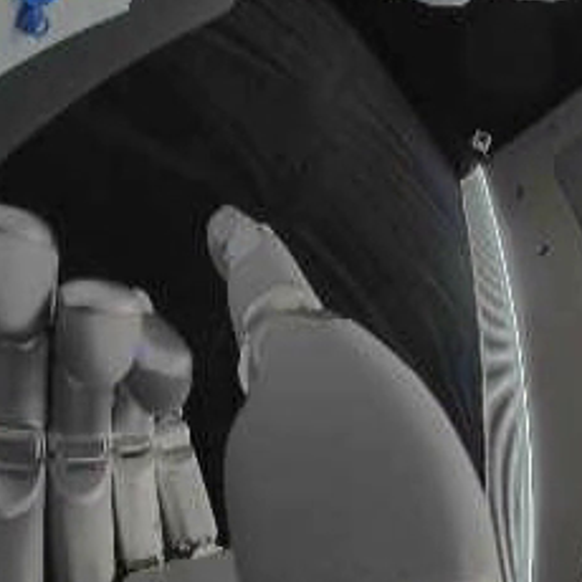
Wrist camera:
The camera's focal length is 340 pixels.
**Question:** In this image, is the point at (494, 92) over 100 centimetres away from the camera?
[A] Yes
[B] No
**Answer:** A

